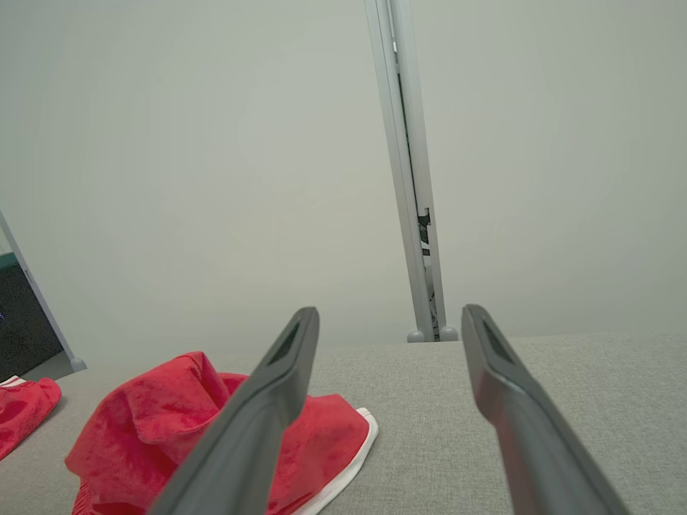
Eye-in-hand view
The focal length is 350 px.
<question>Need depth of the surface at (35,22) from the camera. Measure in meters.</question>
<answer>~0.785 m.</answer>
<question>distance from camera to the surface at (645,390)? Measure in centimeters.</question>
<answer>~27.5 cm.</answer>
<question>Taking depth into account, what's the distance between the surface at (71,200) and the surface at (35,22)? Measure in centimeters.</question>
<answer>~36.2 cm.</answer>
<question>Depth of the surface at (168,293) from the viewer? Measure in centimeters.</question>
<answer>~88.8 cm.</answer>
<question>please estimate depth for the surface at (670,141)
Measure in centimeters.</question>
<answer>~52.6 cm.</answer>
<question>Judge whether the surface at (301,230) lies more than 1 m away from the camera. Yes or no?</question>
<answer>No.</answer>
